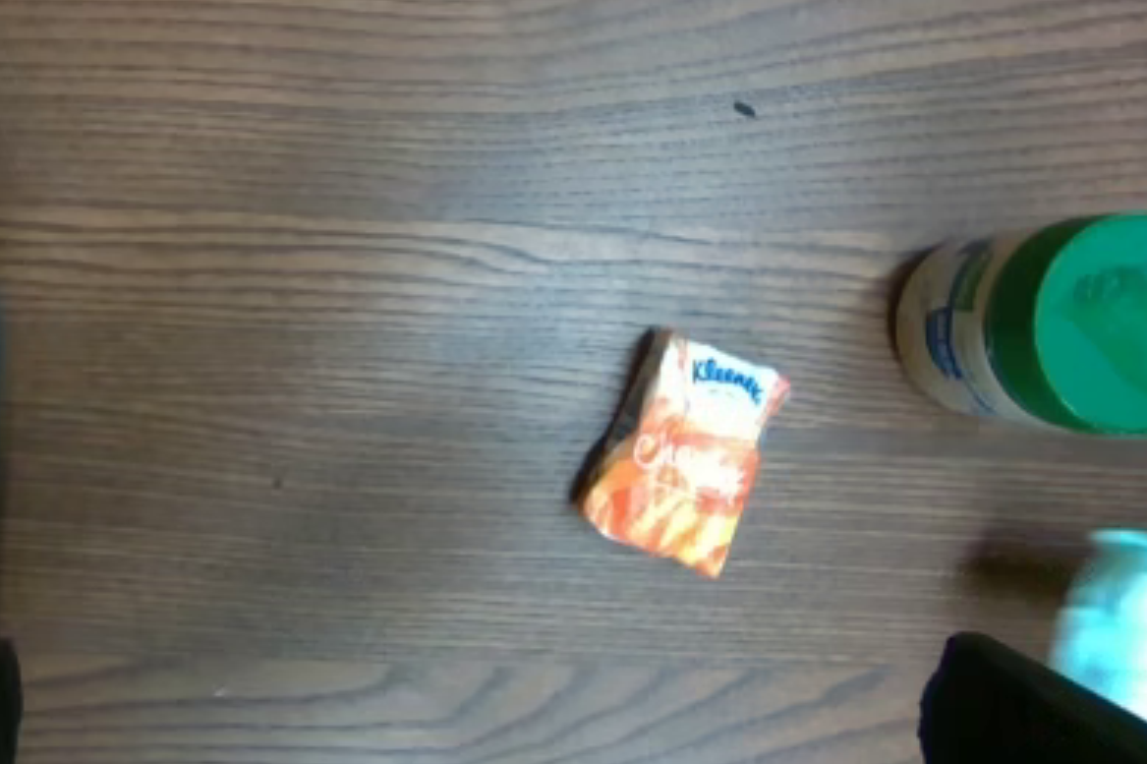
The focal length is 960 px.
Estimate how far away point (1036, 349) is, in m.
0.276
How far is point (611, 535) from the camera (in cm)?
33.2
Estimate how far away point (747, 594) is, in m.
0.359
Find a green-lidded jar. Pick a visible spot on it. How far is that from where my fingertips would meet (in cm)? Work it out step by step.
Where the fingertips would meet: pixel (453, 675), depth ≈ 9.5 cm
Green-lidded jar: pixel (1071, 320), depth ≈ 27.6 cm
Forward = object depth - fingertip depth = 27.6 - 9.5 = 18.1 cm
Right of the fingertips ≈ 17.7 cm
Down from the fingertips ≈ -3.8 cm
Total distance = √(forward² + right² + down²) = √(18.1² + 17.7² + (-3.8)²) = 25.6 cm
